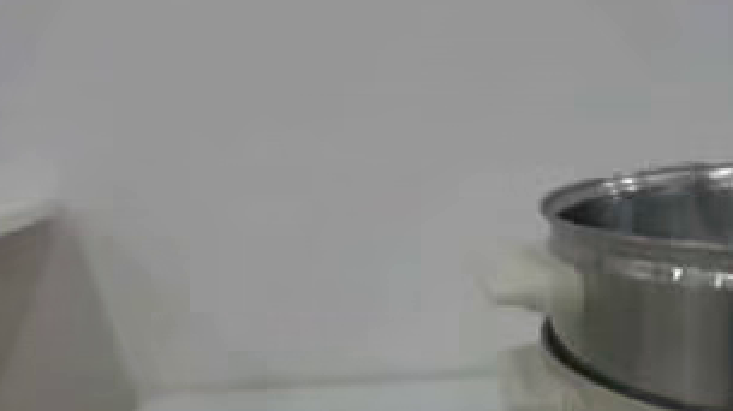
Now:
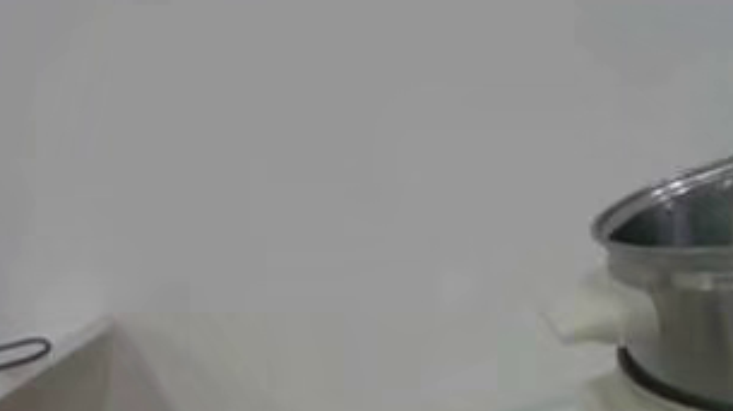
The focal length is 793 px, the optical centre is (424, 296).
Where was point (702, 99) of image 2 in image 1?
[675, 107]
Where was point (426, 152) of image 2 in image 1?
[402, 104]
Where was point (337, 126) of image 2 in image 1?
[320, 59]
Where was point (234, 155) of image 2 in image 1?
[211, 67]
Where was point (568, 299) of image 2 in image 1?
[508, 264]
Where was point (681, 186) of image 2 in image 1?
[631, 183]
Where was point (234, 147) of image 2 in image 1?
[213, 60]
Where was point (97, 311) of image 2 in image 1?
[44, 196]
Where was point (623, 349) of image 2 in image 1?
[548, 320]
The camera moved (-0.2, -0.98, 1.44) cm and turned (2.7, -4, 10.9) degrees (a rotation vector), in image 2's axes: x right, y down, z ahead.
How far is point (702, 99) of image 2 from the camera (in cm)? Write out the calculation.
In image 1: (675, 107)
Lens distortion: small
Corrected for the turn = (675, 107) rotated by (-2.7, 4, -10.9) degrees = (696, 92)
Parallax in y = 92 − 99 = -7 px, too small to triangulate
Depth ≈ 70.9 cm
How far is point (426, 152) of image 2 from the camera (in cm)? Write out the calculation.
In image 1: (402, 104)
Lens distortion: small
Corrected for the turn = (402, 104) rotated by (-2.7, 4, -10.9) degrees = (425, 145)
Parallax in y = 145 − 152 = -7 px, too small to triangulate
Depth ≈ 74.4 cm
